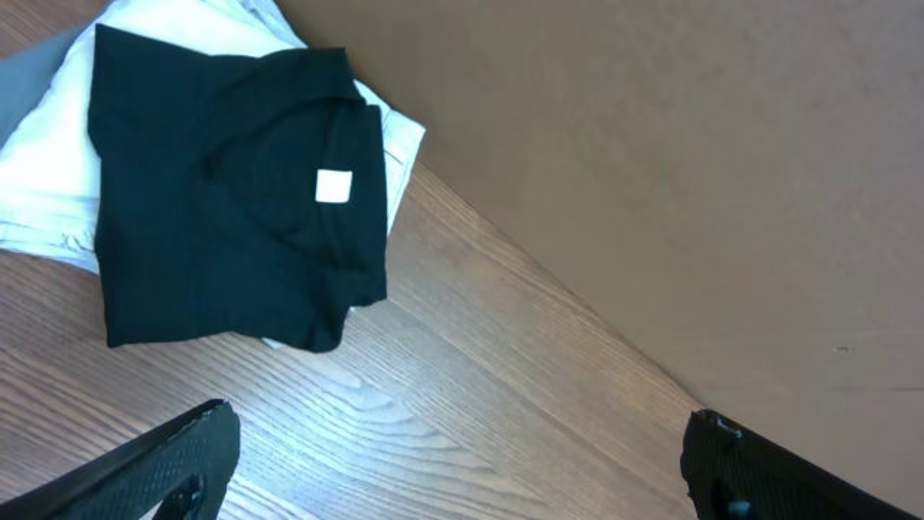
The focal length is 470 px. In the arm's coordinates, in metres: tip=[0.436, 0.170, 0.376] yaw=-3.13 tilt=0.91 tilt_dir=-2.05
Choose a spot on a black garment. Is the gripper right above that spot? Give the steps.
Black garment: pixel (228, 254)
Spot straight below the gripper: (230, 412)
Offset right in the image ≈ -0.029 m
Offset up in the image ≈ 0.112 m
Image right, in the arm's axes = (cos(yaw), sin(yaw)) = (cos(-3.13), sin(-3.13)) = (-1.000, -0.012)
Image up, in the arm's axes = (-sin(yaw), cos(yaw)) = (0.012, -1.000)
Move = offset right × image right + offset up × image up = -0.029 × (-1.000, -0.012) + 0.112 × (0.012, -1.000) = (0.030, -0.112) m
New position = tip + move = (0.436, 0.170) + (0.030, -0.112) = (0.466, 0.058) m
Length of the move = √(0.030² + (-0.112)²) = 0.116 m
Lined up (within 0.02 m)? 0.116 ≥ 0.02, so no
